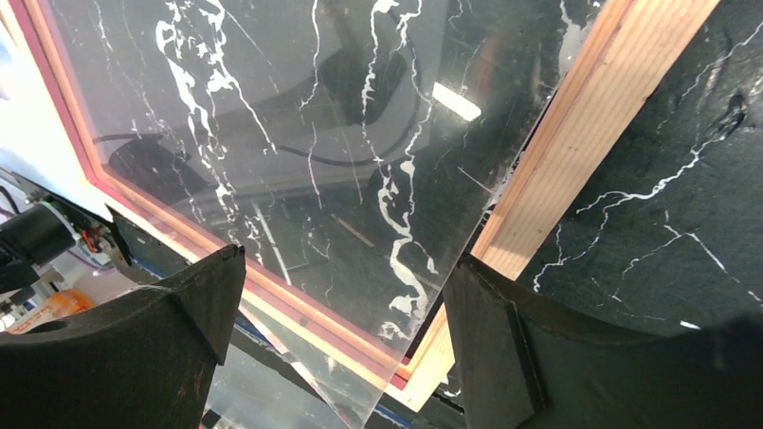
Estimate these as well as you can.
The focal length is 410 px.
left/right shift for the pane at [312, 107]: 1.4 cm left
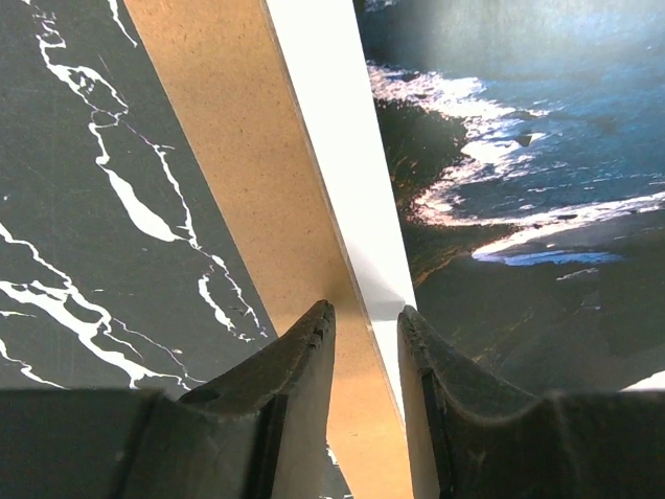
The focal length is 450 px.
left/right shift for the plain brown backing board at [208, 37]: 3.3 cm left
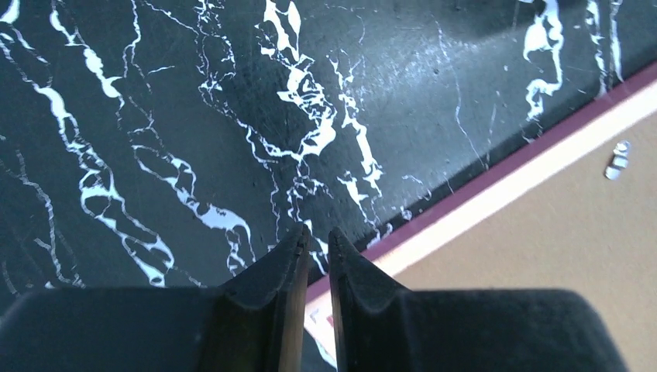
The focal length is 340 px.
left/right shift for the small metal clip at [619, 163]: 18.9 cm right
